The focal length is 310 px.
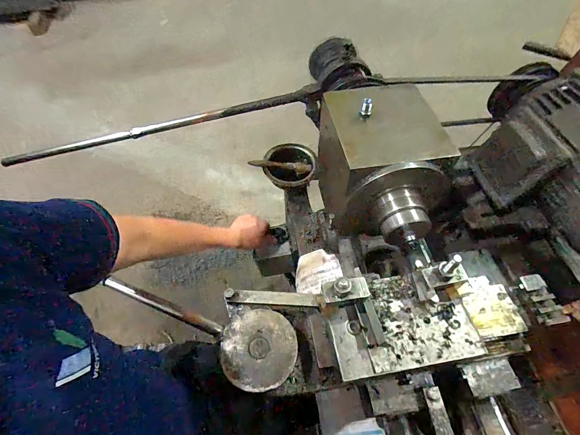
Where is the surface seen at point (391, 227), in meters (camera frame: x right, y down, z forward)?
(0.138, 0.013, 0.417)

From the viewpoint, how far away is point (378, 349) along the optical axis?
0.37 meters

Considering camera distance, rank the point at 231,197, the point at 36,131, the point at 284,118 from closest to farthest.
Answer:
the point at 36,131 < the point at 284,118 < the point at 231,197

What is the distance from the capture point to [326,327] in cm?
42.2

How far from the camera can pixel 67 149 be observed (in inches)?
23.98

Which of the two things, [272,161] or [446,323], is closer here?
[446,323]

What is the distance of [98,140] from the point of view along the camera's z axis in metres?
0.61

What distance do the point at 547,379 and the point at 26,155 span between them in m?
0.99

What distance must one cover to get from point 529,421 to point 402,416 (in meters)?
0.28

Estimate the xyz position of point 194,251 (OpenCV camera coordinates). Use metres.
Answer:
(-0.176, 0.063, 0.569)

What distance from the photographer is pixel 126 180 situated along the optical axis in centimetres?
166.1

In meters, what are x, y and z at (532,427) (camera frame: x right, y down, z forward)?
(0.385, 0.334, 0.491)

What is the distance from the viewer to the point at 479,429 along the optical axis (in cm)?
40.1

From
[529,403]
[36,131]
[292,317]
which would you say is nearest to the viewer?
[292,317]

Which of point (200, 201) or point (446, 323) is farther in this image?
point (200, 201)

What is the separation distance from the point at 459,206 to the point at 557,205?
0.15 m

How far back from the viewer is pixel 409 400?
1.271 feet

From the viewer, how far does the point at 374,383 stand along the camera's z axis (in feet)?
1.31

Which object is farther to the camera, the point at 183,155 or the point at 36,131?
the point at 183,155

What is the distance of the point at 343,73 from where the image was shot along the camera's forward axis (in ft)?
2.03

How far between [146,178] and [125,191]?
12.6 centimetres

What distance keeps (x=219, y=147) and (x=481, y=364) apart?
1556mm

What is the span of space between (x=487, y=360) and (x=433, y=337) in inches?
3.99
